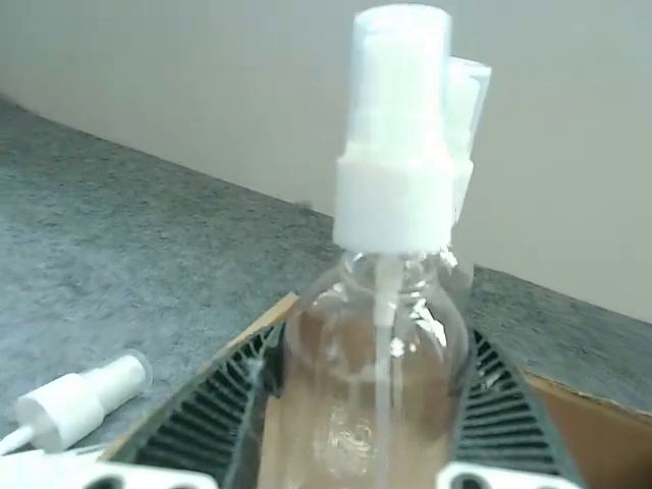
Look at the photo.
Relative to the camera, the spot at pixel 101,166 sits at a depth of 40.3 cm.
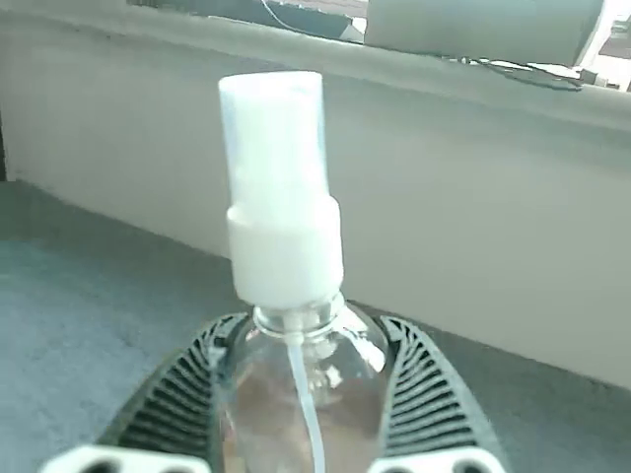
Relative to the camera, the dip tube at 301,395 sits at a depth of 10.0 cm.
